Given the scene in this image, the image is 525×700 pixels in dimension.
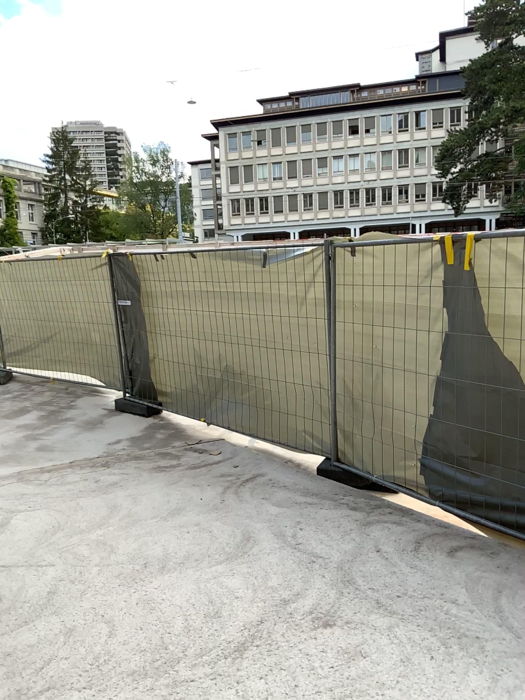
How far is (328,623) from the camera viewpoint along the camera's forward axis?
2623mm

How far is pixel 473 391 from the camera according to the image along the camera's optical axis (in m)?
3.72

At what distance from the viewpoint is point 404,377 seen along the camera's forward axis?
433 cm

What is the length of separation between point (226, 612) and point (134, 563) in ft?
2.60

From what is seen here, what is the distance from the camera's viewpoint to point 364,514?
3865 mm

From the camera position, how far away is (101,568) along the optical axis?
10.7ft

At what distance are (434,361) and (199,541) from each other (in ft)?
6.62

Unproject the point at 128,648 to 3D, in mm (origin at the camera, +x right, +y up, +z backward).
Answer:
(-581, -1291, -2506)

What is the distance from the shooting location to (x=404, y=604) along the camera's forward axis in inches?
108

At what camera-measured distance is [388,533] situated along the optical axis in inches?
139

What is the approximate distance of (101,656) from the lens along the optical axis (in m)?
2.46

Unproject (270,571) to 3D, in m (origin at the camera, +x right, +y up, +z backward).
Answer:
(0.04, -1.20, -3.12)

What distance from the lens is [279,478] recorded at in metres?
4.70

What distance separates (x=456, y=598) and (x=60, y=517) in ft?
8.84

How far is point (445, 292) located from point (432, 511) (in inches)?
57.3

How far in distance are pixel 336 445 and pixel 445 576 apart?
6.56 ft

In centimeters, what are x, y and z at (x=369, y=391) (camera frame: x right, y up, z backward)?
(84, -34, -461)
